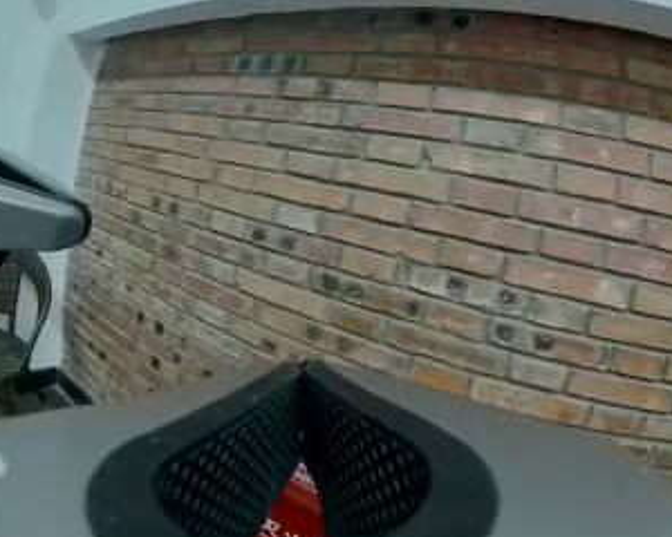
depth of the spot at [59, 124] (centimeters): 91.6
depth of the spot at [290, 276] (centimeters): 75.2
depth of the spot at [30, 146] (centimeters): 85.6
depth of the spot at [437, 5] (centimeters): 50.9
